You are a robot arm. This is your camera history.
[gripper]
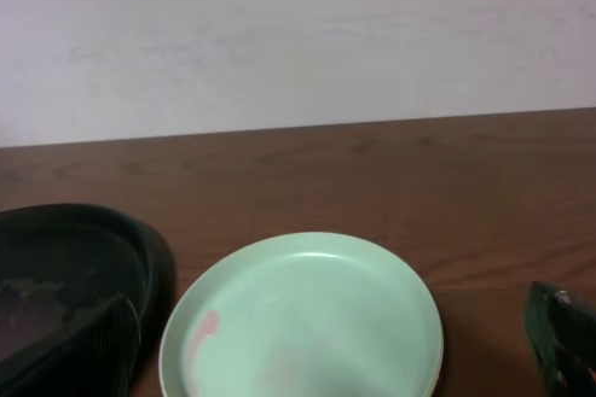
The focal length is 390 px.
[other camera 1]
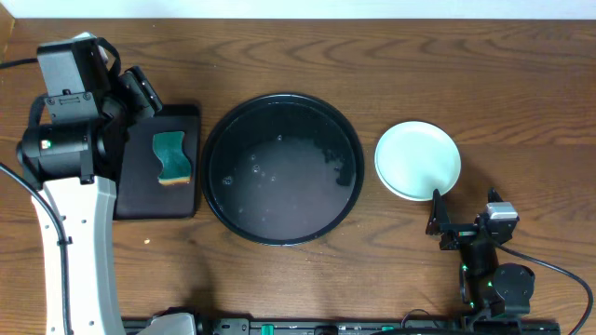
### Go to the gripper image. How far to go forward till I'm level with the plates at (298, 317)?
0.155 m

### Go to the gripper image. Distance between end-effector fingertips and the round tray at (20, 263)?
0.424 m

